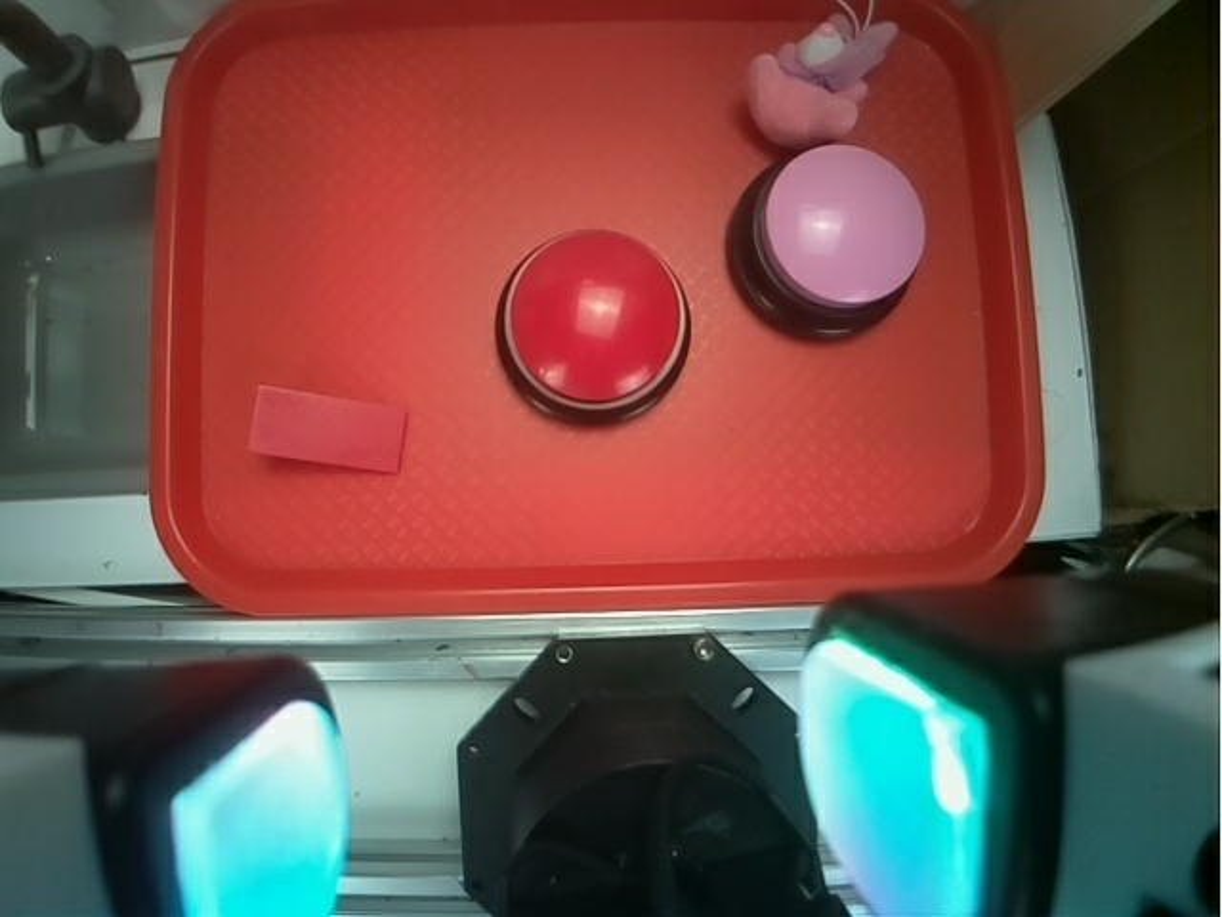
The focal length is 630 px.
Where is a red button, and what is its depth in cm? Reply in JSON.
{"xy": [592, 329], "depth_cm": 26.2}
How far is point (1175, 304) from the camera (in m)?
0.265
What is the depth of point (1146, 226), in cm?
27.7
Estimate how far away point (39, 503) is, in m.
0.285
